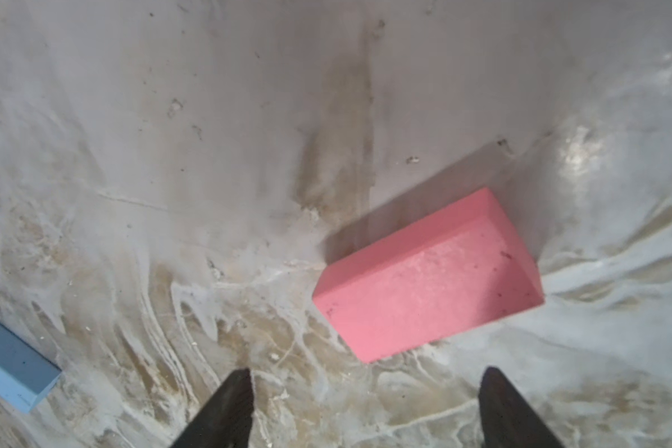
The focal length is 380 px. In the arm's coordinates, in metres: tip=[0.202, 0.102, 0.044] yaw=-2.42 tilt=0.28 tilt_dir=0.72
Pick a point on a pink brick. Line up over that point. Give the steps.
Pink brick: at (448, 274)
Where the gripper would land: (387, 328)
Offset right in the image ≈ 0.015 m
Offset up in the image ≈ 0.022 m
Image right, in the arm's axes = (cos(yaw), sin(yaw)) = (cos(-2.42), sin(-2.42)) = (-0.751, -0.661)
Image up, in the arm's axes = (-sin(yaw), cos(yaw)) = (0.661, -0.751)
Move = offset right × image right + offset up × image up = 0.015 × (-0.751, -0.661) + 0.022 × (0.661, -0.751) = (0.003, -0.026) m
New position = tip + move = (0.202, 0.102) + (0.003, -0.026) = (0.205, 0.076) m
Distance to move = √(0.003² + (-0.026)²) = 0.026 m
Lined up before moving (within 0.02 m)? 0.026 ≥ 0.02, so no
